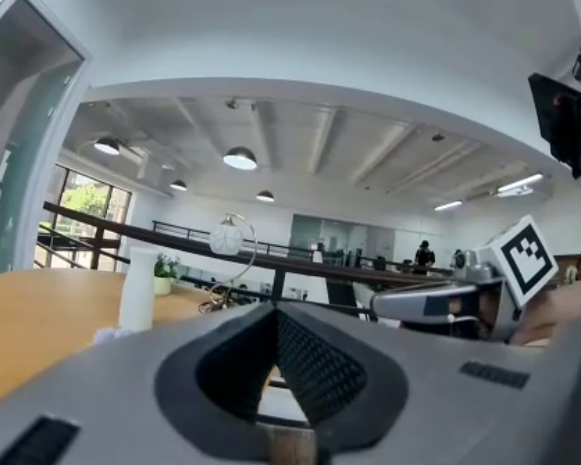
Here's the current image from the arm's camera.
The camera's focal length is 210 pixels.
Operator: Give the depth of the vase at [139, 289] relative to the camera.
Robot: Approx. 17.1 inches
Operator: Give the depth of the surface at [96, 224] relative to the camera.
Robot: Approx. 43.6 inches
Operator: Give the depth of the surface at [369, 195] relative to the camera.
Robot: Approx. 248.3 inches
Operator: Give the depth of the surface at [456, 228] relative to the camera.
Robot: Approx. 237.6 inches
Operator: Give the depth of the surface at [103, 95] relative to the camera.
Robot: Approx. 47.9 inches
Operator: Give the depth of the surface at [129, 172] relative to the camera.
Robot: Approx. 177.5 inches
